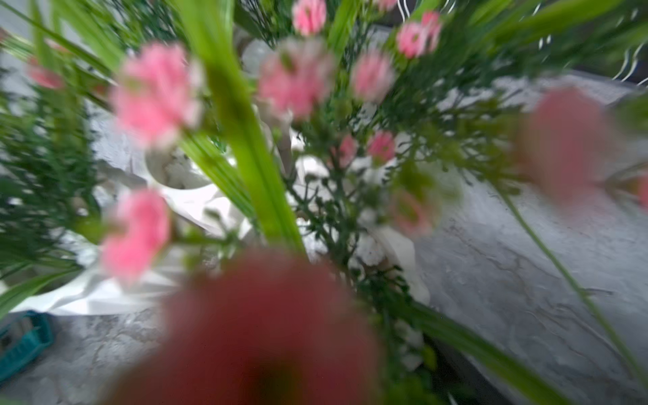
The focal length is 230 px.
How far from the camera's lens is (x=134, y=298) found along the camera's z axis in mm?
151

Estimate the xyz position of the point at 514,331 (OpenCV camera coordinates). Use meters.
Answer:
(0.144, 0.089, 0.164)

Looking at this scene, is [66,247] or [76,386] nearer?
[66,247]

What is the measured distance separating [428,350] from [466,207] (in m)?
0.165

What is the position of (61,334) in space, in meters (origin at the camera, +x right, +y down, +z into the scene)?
(-0.203, 0.101, 0.180)

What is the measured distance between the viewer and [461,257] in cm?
18.6

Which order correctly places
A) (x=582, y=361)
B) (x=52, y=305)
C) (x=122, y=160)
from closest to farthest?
1. (x=52, y=305)
2. (x=582, y=361)
3. (x=122, y=160)

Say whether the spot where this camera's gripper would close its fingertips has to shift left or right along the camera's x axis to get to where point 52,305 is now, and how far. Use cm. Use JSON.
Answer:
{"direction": "left", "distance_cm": 14.0}

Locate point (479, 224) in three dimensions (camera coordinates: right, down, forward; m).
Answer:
(0.140, 0.020, 0.194)

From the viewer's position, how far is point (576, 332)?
0.530ft

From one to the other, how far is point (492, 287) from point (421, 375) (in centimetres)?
15.0

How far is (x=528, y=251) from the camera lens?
18.4cm

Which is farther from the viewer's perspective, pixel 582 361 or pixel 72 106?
pixel 582 361

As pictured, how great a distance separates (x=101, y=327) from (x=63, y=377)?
3.6 cm

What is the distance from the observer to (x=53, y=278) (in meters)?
0.123

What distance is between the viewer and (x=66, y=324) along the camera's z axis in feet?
0.601

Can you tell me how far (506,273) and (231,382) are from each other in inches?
8.75

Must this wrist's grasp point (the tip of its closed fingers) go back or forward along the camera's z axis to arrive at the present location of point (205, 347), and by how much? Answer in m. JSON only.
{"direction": "back", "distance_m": 0.065}

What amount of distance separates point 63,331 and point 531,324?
1.180ft

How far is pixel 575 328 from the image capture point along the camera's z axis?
162mm

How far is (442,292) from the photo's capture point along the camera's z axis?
0.177m

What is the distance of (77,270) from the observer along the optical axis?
13.6 cm

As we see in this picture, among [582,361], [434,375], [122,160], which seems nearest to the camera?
[434,375]

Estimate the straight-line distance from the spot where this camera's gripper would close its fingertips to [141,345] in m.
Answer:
0.166

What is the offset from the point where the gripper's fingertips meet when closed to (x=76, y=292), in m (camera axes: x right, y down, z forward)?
(-0.129, -0.004, 0.026)

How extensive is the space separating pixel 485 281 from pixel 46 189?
282 mm

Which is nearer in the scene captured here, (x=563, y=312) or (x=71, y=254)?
(x=71, y=254)
